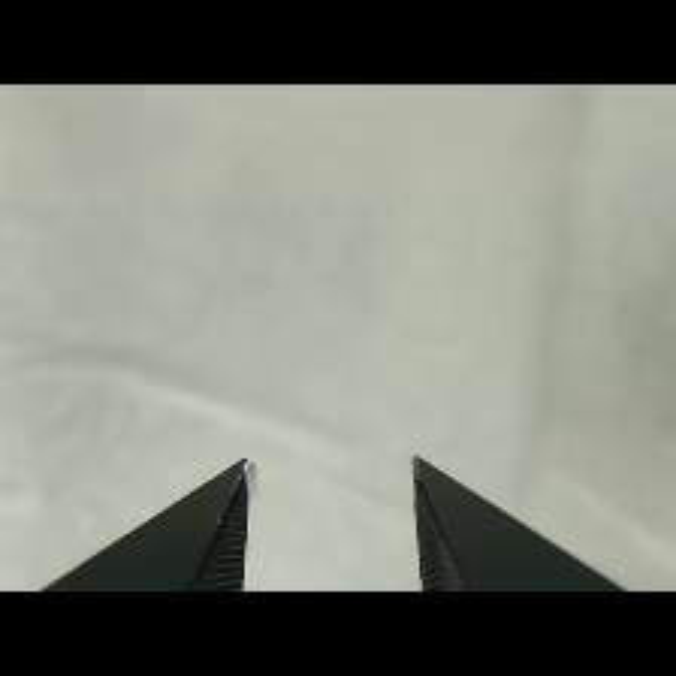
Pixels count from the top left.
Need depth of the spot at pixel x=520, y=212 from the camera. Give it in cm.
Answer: ~24.6 cm
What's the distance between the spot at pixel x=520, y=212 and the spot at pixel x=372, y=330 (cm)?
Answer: ~7.0 cm
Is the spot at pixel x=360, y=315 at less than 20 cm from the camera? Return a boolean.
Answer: false
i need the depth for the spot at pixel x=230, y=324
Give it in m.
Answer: ~0.296 m
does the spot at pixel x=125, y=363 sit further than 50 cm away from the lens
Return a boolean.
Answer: false
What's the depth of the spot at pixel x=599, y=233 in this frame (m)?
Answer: ~0.238 m
